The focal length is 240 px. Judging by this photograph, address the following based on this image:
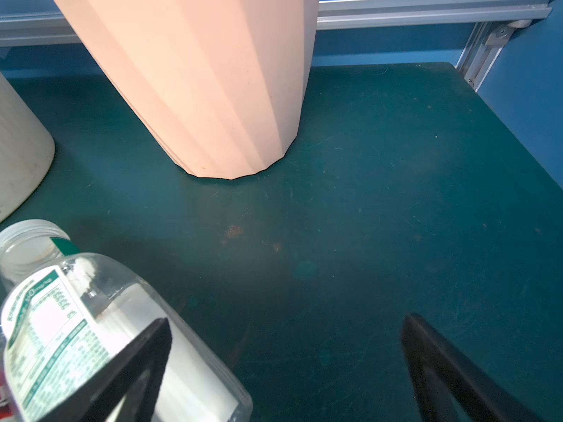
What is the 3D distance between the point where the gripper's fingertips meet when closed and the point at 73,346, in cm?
9.0

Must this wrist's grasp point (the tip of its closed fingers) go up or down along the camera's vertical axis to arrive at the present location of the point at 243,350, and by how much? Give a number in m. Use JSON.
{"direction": "down", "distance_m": 0.040}

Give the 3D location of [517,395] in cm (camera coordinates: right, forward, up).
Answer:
(13.1, 14.1, -9.6)

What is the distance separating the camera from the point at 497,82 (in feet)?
1.105

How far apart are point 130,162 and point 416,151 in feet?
1.036

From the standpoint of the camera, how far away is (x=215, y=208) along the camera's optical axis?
0.731ft

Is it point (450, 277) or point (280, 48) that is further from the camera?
point (450, 277)

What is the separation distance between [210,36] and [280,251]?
145 mm

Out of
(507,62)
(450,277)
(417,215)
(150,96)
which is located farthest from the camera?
(507,62)

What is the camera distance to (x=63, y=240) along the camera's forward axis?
170 mm

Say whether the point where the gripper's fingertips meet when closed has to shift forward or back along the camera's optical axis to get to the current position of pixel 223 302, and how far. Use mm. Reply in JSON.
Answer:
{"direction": "forward", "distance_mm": 78}

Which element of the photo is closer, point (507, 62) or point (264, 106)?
point (264, 106)

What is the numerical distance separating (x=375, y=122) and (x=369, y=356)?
0.233m

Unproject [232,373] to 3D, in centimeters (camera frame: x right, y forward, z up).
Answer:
(-3.0, 15.3, -9.3)

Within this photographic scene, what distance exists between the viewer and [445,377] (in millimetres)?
71

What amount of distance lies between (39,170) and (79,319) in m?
0.231

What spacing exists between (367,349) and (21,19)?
532 millimetres

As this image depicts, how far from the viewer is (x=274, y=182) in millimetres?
237

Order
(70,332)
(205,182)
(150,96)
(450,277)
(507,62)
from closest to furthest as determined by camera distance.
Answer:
1. (70,332)
2. (150,96)
3. (450,277)
4. (205,182)
5. (507,62)

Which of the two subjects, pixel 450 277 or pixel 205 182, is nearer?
pixel 450 277

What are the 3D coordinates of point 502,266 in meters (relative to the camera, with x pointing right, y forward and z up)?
(0.164, 0.180, -0.038)

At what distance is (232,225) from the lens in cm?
21.2

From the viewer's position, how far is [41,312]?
0.117 metres

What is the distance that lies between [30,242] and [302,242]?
0.196m

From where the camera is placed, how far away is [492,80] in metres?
0.345

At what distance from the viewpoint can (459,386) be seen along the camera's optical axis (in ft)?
0.215

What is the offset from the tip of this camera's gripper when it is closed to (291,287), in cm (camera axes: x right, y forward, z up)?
(1.0, 8.2, -0.9)
